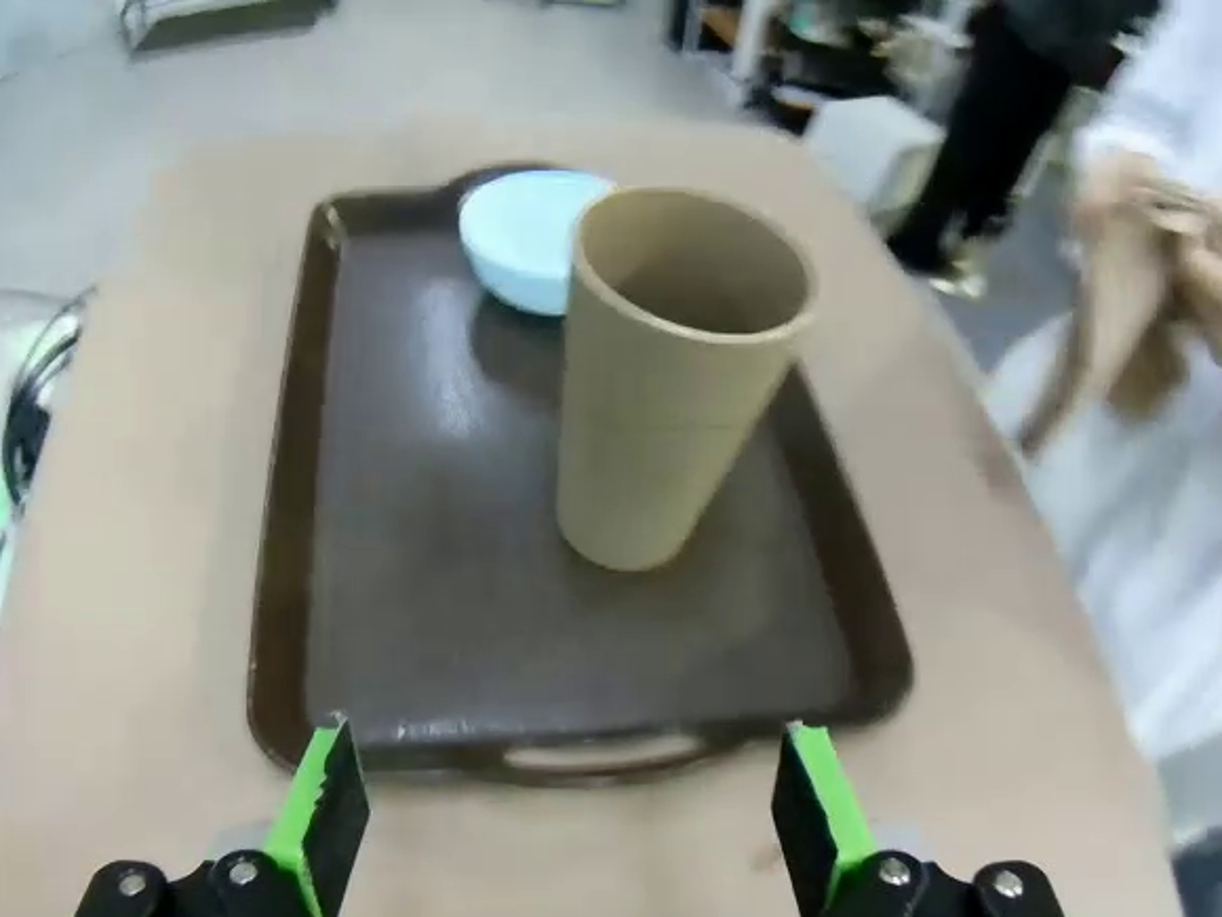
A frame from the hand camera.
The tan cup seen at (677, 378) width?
~75 mm
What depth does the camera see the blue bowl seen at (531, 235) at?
~437 mm
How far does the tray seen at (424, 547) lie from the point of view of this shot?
~356 mm
